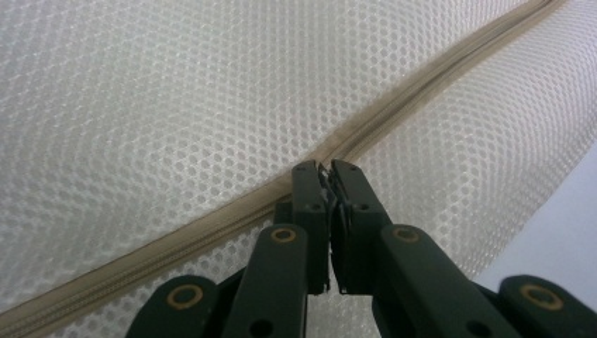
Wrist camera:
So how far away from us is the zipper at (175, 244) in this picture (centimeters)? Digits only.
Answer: 8.4
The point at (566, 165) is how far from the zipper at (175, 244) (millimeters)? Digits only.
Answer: 146
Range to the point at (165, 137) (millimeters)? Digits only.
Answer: 93
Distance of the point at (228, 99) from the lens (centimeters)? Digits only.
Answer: 10.3
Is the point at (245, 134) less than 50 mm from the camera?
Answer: No.
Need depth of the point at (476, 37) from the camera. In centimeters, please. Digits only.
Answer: 13.7
